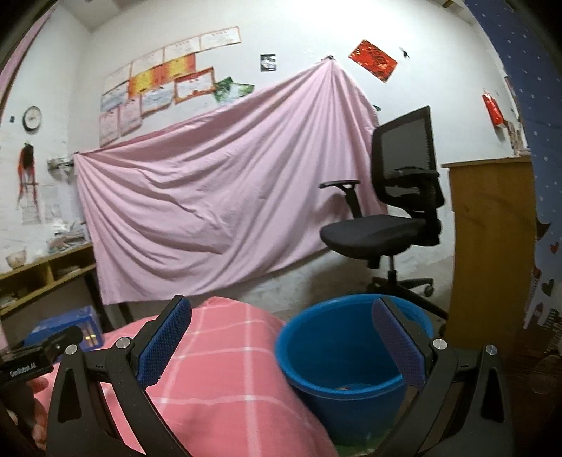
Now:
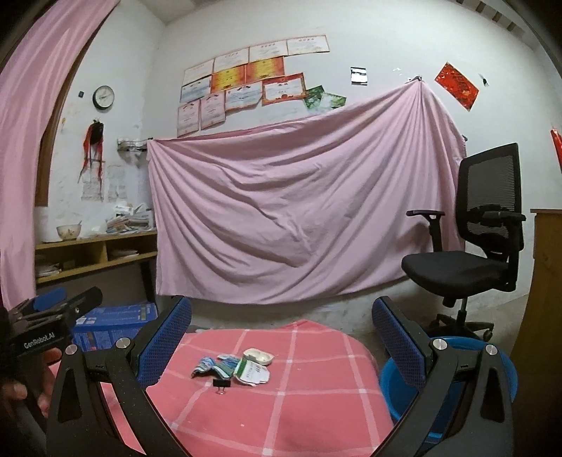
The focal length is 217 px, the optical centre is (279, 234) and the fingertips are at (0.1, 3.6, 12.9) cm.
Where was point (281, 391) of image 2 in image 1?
[182, 355]
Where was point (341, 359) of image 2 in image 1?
[238, 325]
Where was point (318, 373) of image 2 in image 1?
[216, 338]
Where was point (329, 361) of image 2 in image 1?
[228, 328]
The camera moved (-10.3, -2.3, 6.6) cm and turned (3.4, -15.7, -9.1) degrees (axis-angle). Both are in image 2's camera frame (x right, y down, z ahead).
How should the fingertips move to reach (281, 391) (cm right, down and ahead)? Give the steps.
Same point in image 1: (182, 355)
Lens distortion: too large to triangulate
Depth ≈ 23.2 cm
Right of the camera ≈ 0.4 cm
Down from the camera ≈ 20.7 cm
Offset = (right, down, depth) − fingertips = (0.4, 20.7, 23.2) − (0.1, 3.6, 12.9) = (0.3, 17.1, 10.3) cm
Would closing now pinch that exact spot? no
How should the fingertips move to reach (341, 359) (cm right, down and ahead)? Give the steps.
Same point in image 1: (238, 325)
Lens distortion: too large to triangulate
Depth ≈ 30.4 cm
Right of the camera ≈ 10.3 cm
Down from the camera ≈ 20.5 cm
Offset = (right, down, depth) − fingertips = (10.3, 20.5, 30.4) − (0.1, 3.6, 12.9) = (10.2, 16.9, 17.5) cm
Would closing now pinch that exact spot? no
